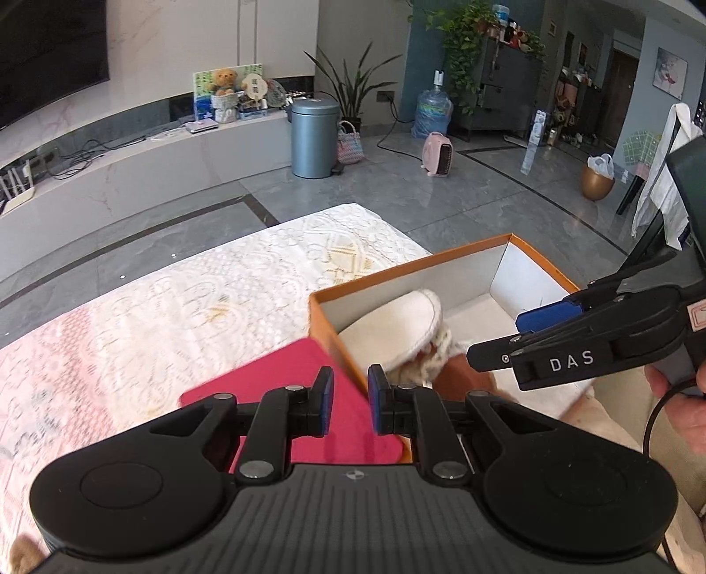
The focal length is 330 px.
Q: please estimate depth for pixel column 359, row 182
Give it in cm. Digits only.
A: 160.7
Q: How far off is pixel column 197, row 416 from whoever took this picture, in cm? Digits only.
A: 7.9
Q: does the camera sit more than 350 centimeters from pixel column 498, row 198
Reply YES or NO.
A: NO.
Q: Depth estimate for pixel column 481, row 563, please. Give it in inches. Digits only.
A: 1.5
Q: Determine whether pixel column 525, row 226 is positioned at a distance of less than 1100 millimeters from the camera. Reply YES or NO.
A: NO.
